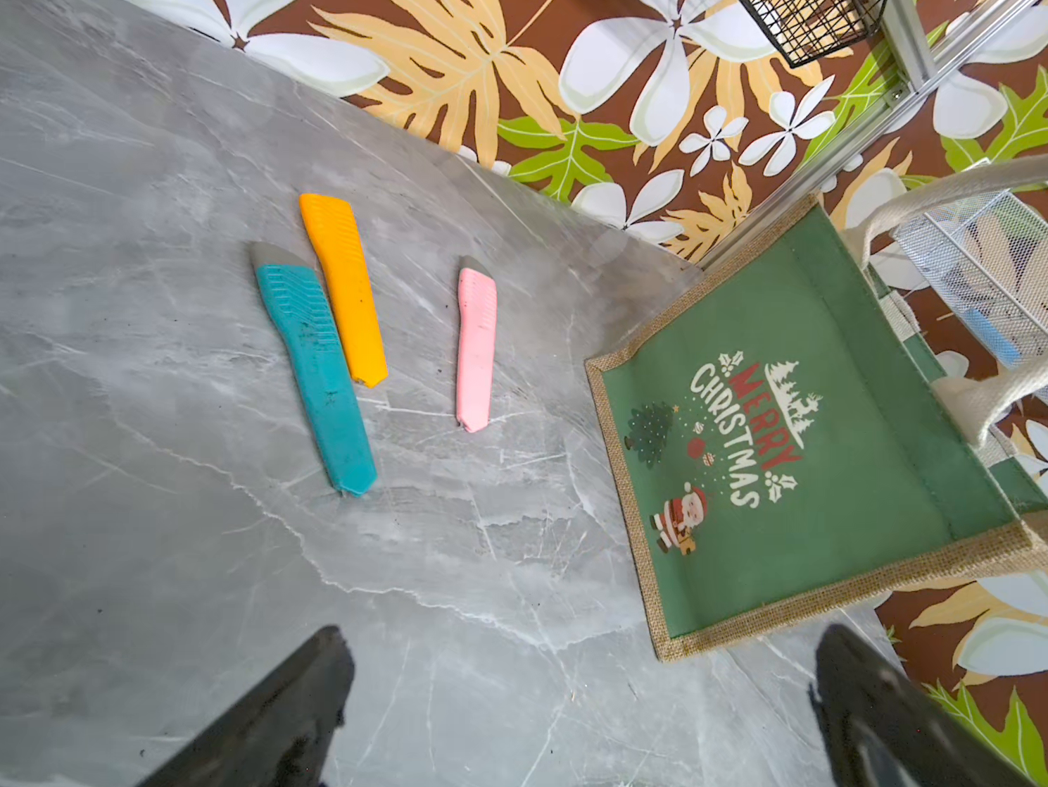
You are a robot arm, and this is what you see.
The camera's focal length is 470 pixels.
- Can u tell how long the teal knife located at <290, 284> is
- I make the teal knife located at <290, 284> about 164 mm.
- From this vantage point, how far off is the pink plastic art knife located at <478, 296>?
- Its depth is about 394 mm.
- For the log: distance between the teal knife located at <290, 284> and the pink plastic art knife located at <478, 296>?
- I'd say 142 mm.
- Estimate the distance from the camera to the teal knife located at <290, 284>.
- The teal knife located at <290, 284> sits about 286 mm away.
